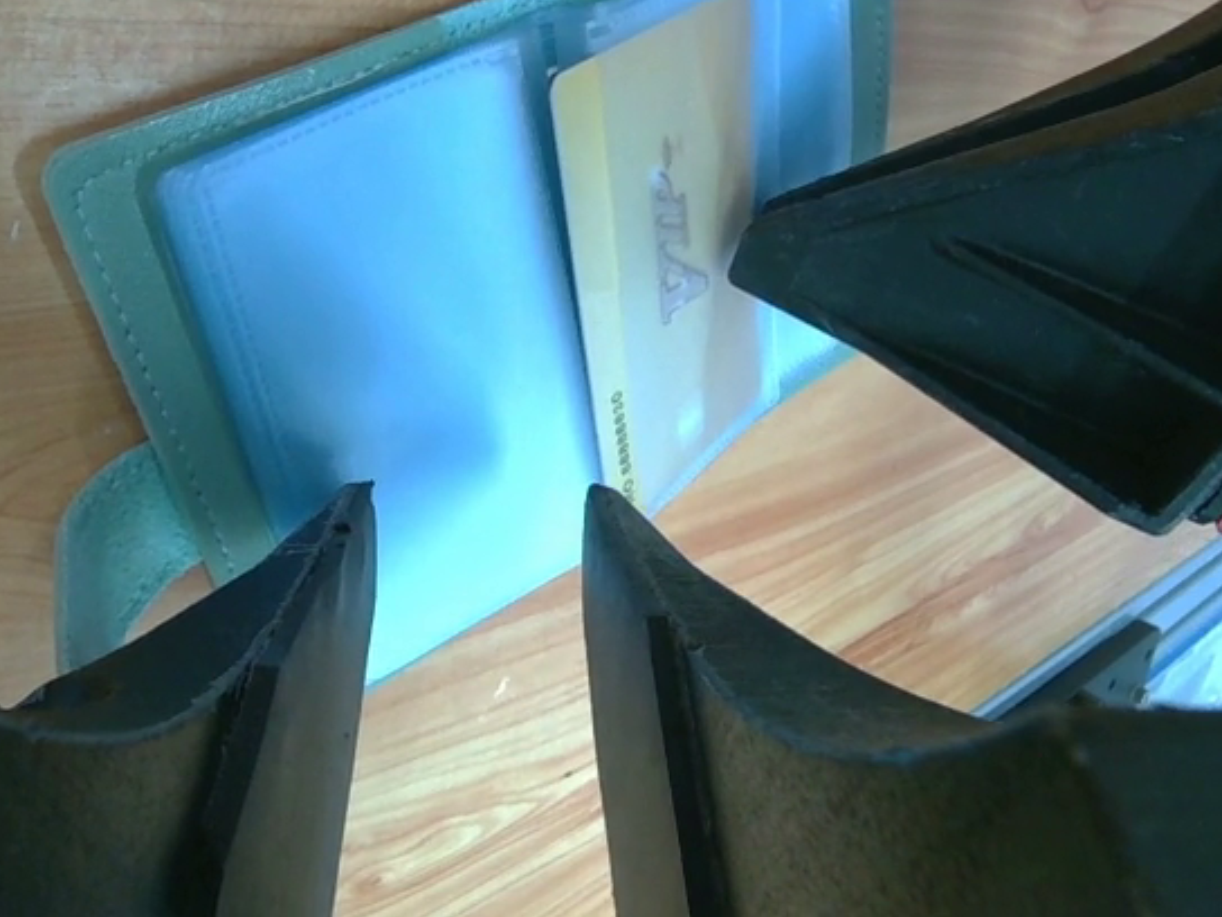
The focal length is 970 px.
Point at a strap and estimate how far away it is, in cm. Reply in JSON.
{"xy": [126, 547], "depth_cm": 13.4}
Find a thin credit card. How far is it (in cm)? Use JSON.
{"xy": [654, 97], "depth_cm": 15.5}
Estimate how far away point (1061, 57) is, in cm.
25.5
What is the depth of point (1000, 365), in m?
0.160
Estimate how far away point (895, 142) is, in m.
0.221
